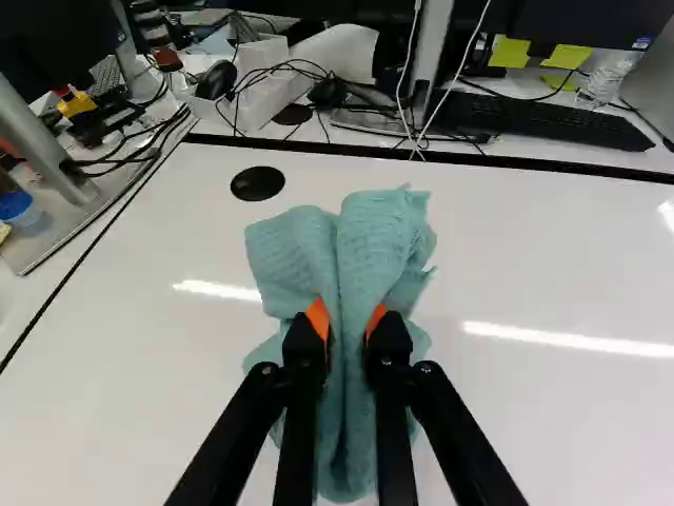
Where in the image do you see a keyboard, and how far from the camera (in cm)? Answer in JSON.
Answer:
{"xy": [541, 118], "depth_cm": 47.0}

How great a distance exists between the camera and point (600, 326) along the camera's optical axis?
28.2 cm

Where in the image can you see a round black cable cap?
(258,183)

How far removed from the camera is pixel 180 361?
9.99 inches

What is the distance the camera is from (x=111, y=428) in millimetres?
218

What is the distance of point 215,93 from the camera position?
1.588 feet

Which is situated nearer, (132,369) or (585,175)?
(132,369)

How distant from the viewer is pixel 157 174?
0.417 metres

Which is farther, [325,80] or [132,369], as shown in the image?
[325,80]

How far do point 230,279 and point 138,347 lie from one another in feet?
0.367

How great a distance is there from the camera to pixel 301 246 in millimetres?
187

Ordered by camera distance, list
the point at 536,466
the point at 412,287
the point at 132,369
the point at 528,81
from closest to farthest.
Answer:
the point at 412,287 < the point at 536,466 < the point at 132,369 < the point at 528,81

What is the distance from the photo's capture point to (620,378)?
24.9 cm

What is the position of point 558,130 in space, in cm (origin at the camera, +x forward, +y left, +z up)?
(46.7, -40.4, 25.1)

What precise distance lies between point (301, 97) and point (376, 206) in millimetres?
511

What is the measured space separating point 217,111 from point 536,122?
0.607 m

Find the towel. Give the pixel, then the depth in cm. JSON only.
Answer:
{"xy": [384, 236], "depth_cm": 16.2}

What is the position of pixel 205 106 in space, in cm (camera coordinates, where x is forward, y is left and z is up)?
(48.0, 27.1, 30.0)

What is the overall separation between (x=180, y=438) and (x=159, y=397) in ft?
0.144

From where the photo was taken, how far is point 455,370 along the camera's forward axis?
25.8 cm
